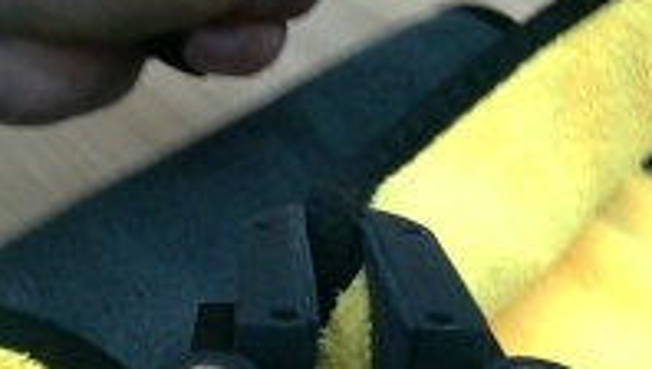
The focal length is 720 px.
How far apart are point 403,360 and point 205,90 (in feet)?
0.704

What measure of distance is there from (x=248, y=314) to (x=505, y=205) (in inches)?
4.11

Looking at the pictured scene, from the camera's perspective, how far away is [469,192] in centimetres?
16.2

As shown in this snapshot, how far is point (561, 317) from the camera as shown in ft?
0.730

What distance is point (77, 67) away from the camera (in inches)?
5.86

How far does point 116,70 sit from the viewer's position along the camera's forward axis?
0.518 ft

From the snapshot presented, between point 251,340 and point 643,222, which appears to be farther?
point 643,222

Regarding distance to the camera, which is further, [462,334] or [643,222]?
[643,222]

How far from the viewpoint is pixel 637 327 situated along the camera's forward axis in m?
0.224

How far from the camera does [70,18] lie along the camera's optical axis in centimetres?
13.5

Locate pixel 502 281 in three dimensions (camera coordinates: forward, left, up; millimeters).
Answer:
(170, -41, -23)

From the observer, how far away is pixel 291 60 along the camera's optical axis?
0.980ft

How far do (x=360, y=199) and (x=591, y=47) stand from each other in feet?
0.281

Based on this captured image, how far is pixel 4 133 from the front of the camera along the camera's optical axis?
0.813 ft

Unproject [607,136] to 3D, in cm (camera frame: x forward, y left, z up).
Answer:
(19.7, -7.4, 1.2)

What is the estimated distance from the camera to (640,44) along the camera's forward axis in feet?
0.654

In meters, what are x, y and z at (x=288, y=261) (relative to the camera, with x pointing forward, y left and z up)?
(0.093, 0.005, -0.010)

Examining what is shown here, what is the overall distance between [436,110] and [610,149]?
2.54 inches

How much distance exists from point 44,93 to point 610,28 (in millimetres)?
139

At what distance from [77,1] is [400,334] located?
0.297ft
